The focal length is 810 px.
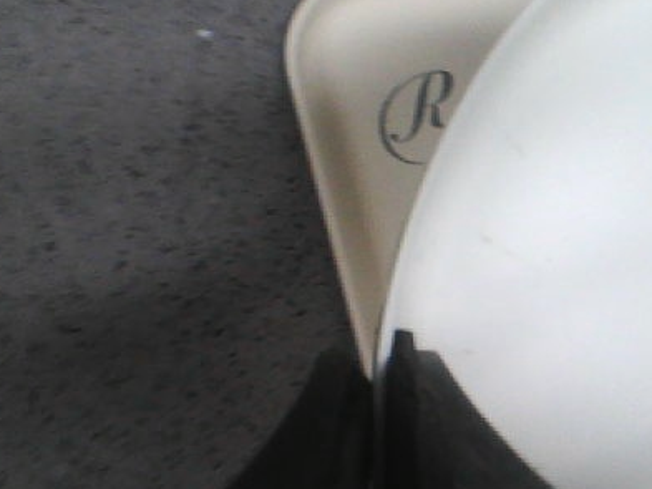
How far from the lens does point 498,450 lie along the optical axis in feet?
0.288

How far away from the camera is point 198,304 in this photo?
251 mm

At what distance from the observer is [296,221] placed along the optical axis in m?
0.261

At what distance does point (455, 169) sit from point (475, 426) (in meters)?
0.055

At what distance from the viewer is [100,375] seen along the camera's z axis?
9.51 inches

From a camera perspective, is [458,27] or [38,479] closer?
[38,479]

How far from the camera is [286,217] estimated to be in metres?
0.261

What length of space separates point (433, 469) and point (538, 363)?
6.6 centimetres

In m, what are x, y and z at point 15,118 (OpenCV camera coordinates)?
(-0.094, -0.038, 0.253)

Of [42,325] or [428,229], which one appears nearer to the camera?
[428,229]

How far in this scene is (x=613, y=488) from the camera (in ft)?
0.505

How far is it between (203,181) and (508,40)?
0.142m

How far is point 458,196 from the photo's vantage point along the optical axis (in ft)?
0.456

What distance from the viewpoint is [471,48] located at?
11.09 inches

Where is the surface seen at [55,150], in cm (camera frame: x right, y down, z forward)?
(-8.2, -2.9, 25.3)

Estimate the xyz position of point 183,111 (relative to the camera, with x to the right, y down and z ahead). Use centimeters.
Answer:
(-4.5, -4.3, 26.3)

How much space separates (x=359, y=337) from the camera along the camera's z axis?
251 mm

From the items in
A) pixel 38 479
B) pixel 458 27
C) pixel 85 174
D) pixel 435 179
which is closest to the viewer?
pixel 435 179

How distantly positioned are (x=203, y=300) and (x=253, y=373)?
0.088 ft

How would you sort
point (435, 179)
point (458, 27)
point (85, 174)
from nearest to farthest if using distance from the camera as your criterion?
point (435, 179)
point (85, 174)
point (458, 27)

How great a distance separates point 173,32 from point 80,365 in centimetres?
10.9

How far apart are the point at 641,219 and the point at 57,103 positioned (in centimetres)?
18.0
